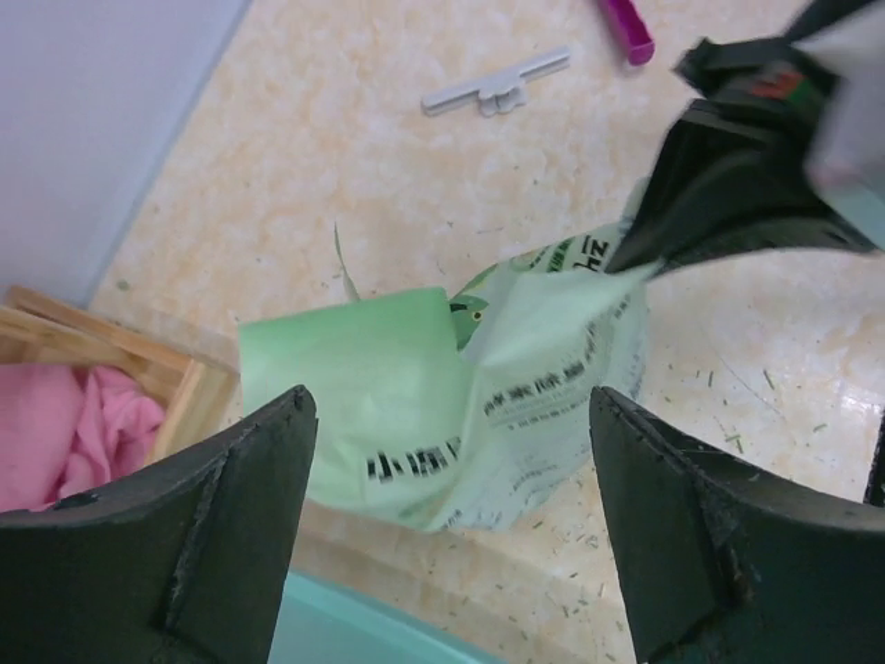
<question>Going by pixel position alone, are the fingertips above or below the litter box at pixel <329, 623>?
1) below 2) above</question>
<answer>2) above</answer>
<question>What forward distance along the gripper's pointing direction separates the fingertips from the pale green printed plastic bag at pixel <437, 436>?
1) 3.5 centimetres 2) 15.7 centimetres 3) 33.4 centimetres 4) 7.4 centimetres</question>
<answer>1) 3.5 centimetres</answer>
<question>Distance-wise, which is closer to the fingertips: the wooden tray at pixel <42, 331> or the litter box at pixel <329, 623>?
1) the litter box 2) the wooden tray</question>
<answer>1) the litter box</answer>
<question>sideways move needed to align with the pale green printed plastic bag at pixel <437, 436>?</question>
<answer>0.6 centimetres left</answer>
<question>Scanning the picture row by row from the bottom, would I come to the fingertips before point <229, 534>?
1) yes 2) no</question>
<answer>2) no</answer>
